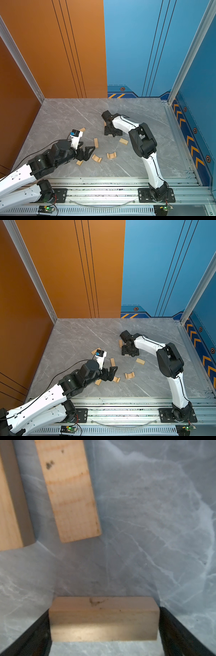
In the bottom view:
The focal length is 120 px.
**Question:** If you want to line up with the spotted pale wooden bar @ (70,492), is it a left or a right move?
Options: right | left
**Answer:** left

**Question:** What left/right and up/down correction puts the short pale wooden bar @ (103,605) dead ahead of the jaws in centimeters?
**Answer:** left 0.1 cm and up 1.4 cm

**Question:** After a 2.3 cm push forward along its pointing axis, is the end effector still shy of the spotted pale wooden bar @ (70,492)?
Options: No | Yes
**Answer:** No

